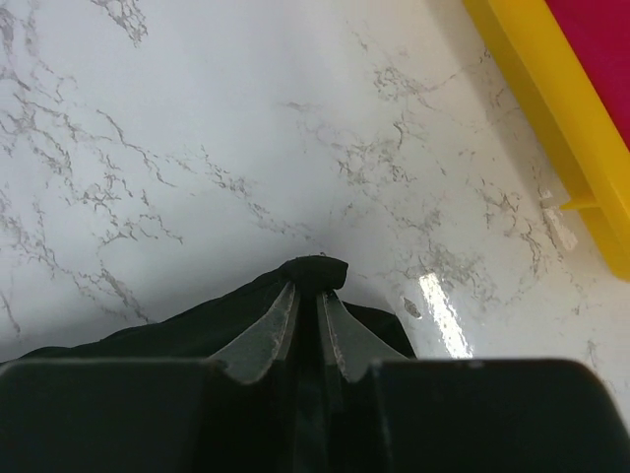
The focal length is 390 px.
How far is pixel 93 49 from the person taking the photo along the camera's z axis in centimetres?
23.4

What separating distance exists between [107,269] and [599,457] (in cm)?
25.4

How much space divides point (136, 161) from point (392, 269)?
16.4 cm

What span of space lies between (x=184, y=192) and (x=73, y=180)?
0.075m

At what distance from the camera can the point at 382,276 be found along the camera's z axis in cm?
21.1

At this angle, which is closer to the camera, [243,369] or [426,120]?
[243,369]

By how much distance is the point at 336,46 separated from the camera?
212 mm

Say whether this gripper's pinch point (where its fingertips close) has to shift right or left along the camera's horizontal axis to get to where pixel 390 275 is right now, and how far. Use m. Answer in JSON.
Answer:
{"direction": "right", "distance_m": 0.044}

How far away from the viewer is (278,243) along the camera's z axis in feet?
0.718

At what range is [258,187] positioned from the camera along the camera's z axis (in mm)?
220

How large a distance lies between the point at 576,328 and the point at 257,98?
0.211 meters

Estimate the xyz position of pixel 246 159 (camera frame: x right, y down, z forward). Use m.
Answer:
(-0.038, -0.045, 0.221)

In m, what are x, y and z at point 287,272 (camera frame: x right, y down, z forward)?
(-0.010, 0.014, 0.153)

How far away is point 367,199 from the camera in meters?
0.211

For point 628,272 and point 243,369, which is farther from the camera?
point 628,272

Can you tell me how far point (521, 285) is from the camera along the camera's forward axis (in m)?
0.200

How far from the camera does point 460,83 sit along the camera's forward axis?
0.203 metres

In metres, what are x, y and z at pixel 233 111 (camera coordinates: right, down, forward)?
(-0.046, -0.072, 0.221)

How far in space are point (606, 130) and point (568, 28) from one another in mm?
49

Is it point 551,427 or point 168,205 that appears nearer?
point 551,427

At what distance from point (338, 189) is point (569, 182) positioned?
114 mm

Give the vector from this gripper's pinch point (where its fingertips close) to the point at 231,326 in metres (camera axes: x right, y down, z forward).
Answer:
(-0.044, 0.029, 0.067)

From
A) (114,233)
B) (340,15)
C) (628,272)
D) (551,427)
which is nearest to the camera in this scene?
(551,427)

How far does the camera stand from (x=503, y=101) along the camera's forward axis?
200 millimetres

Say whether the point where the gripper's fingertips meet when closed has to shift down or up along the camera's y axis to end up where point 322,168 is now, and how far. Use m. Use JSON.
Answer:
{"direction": "up", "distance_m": 0.059}

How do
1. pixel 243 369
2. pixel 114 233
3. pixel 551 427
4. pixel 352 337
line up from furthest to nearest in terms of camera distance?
pixel 114 233, pixel 352 337, pixel 243 369, pixel 551 427

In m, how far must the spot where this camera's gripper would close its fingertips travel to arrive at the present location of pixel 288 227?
0.075
